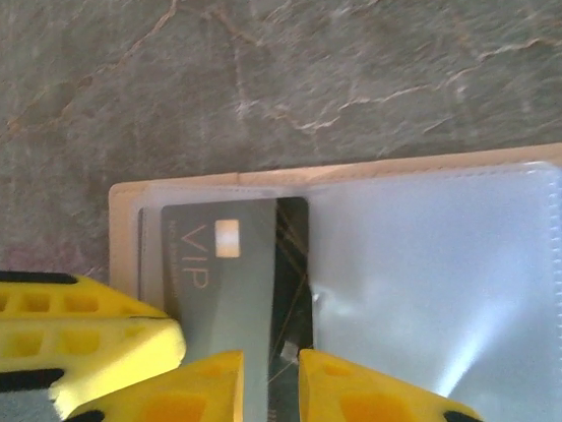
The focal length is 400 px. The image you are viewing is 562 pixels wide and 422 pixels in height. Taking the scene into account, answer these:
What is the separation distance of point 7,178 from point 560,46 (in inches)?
9.40

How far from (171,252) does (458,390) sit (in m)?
0.090

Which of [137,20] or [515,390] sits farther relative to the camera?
[137,20]

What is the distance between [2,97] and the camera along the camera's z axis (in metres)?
0.210

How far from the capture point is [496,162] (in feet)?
0.293

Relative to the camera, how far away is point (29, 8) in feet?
0.645

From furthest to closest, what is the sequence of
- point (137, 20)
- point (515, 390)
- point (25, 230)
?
point (25, 230) > point (137, 20) > point (515, 390)

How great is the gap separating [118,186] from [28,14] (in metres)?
0.115

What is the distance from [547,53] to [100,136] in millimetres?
155

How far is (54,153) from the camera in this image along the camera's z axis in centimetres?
18.4

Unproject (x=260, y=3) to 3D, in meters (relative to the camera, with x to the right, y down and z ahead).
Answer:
(-0.006, -0.064, 0.124)

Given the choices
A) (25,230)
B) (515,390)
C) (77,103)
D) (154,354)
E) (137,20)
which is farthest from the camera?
(25,230)

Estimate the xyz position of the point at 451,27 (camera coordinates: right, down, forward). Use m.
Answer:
(0.040, -0.043, 0.095)

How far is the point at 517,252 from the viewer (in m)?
0.083

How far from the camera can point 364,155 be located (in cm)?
10.6

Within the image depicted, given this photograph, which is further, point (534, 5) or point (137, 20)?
point (137, 20)

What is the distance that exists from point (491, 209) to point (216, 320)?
0.079m

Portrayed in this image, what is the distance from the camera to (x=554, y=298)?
7.9 centimetres

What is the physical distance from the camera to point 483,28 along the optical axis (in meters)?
0.092

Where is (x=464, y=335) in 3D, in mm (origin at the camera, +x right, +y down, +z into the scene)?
(40, 27, 87)

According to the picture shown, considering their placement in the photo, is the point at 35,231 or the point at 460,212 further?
the point at 35,231

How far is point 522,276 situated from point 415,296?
0.87 inches

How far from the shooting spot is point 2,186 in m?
0.210
